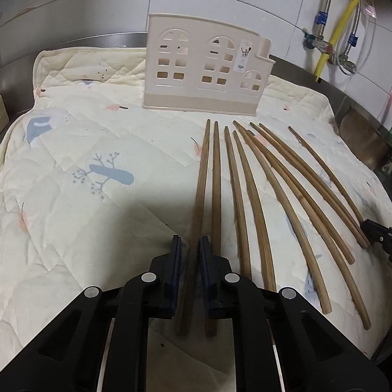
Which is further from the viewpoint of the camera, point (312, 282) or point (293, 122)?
point (293, 122)

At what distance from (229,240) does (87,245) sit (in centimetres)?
10.4

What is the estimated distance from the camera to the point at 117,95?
25.1cm

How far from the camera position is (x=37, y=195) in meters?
0.122

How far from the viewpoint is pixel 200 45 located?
0.181 meters

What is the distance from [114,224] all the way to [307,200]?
0.188m

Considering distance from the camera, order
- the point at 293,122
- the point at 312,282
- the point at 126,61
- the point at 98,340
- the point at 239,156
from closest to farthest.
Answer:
the point at 98,340 < the point at 312,282 < the point at 239,156 < the point at 126,61 < the point at 293,122

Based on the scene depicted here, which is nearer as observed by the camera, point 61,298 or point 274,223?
point 61,298

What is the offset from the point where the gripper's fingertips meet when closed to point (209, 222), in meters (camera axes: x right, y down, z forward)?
(0.015, -0.014, 0.013)

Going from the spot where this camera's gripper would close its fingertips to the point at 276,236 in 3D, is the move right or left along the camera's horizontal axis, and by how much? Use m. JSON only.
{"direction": "right", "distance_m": 0.072}

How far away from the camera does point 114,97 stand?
0.810 ft

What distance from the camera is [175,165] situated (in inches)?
6.95

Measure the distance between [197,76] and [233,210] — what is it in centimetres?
18.9

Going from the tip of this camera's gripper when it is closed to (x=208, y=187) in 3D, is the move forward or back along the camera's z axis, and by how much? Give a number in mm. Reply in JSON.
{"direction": "forward", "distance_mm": 36}

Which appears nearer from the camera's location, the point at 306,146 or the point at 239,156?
the point at 239,156

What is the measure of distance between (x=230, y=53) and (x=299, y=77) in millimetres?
297

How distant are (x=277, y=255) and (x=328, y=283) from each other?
63mm

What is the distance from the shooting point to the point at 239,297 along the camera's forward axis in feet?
0.215

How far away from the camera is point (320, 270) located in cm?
12.7

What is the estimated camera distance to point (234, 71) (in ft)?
0.713

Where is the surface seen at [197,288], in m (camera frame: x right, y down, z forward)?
(0.001, 0.059, 0.109)

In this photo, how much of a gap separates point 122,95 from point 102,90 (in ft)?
0.133

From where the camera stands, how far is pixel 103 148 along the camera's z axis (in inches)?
6.85

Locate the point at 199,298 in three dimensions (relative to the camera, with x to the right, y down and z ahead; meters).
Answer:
(0.002, 0.065, 0.105)

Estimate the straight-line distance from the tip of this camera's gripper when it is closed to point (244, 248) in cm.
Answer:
4.1

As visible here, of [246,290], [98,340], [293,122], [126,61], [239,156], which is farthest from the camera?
[293,122]

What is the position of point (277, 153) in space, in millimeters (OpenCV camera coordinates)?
(109, -57, 227)
